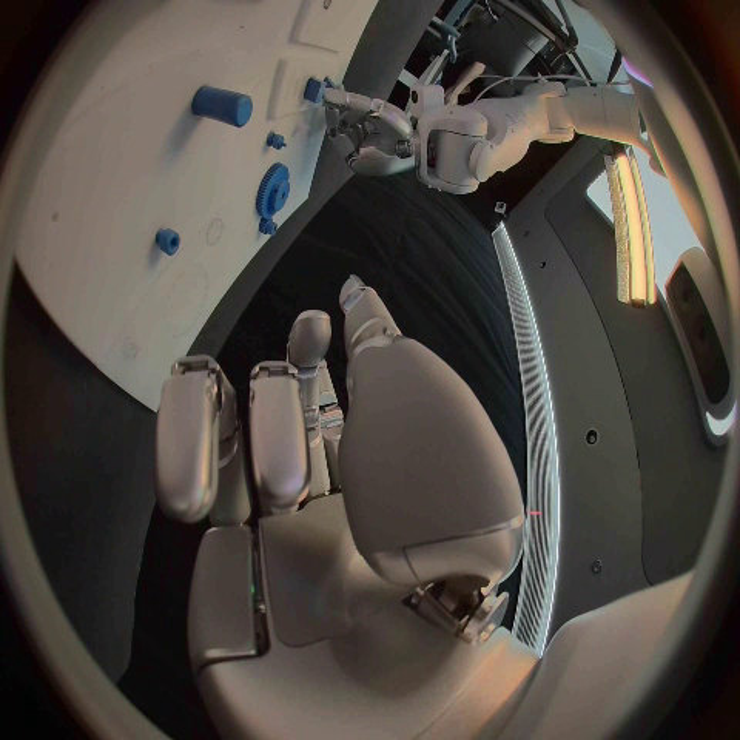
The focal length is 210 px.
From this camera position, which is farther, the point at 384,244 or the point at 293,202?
the point at 384,244

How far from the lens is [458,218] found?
1893mm

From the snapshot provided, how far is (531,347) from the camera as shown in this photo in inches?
53.67

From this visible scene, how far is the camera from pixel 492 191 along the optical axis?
226.7 centimetres

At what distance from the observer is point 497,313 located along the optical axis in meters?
1.474

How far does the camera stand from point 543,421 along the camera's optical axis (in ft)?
3.507

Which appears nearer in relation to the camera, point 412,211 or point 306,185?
point 306,185

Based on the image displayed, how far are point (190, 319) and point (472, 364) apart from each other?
1174mm

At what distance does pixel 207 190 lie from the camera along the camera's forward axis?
0.113m

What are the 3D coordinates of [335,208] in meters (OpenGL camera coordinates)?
(-0.146, 0.654, -0.926)

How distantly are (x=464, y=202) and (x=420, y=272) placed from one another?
234.0cm

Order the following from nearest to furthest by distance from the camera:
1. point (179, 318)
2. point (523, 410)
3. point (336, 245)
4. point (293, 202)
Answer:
point (179, 318)
point (293, 202)
point (336, 245)
point (523, 410)

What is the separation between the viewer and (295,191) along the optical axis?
28.1 centimetres

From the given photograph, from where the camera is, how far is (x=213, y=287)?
193 mm

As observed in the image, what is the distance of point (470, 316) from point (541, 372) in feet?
2.304

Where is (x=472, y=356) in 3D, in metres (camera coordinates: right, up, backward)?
(0.608, 0.058, -1.069)

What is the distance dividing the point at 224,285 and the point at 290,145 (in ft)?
0.537

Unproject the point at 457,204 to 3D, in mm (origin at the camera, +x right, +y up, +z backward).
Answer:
(1165, 1663, -2133)

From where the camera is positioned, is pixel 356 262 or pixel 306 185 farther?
pixel 356 262

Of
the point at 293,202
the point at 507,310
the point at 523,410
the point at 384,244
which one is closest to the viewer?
the point at 293,202

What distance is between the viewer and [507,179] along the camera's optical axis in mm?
2057

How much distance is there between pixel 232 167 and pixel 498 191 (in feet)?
11.611

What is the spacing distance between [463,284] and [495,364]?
0.495 meters
